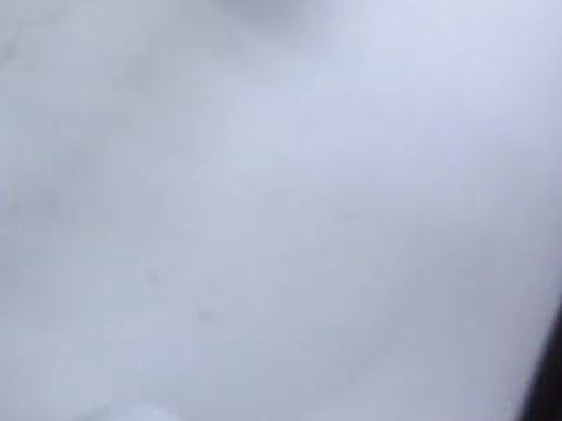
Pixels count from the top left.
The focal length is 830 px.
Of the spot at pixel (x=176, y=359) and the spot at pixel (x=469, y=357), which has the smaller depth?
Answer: The spot at pixel (x=176, y=359).
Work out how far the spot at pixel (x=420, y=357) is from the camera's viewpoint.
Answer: 177 millimetres.
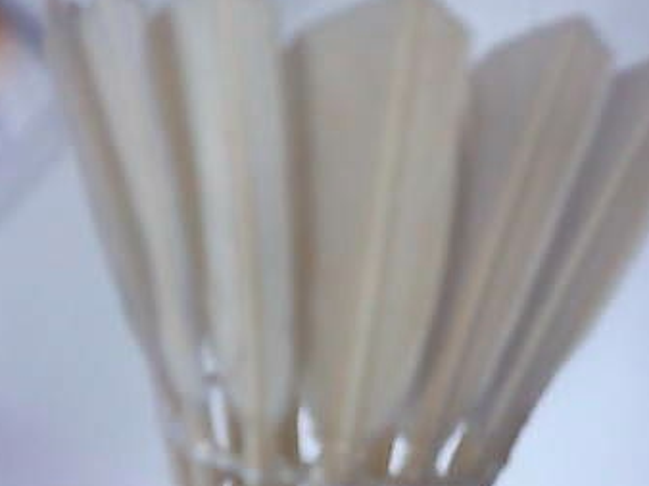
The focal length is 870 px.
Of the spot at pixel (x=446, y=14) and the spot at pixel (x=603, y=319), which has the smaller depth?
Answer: The spot at pixel (x=446, y=14).
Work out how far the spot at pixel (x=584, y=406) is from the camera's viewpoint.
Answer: 200 millimetres.
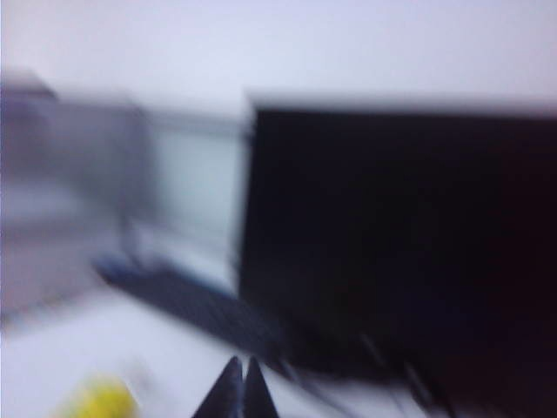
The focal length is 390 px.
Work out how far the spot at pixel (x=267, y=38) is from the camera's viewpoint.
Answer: 689 millimetres.
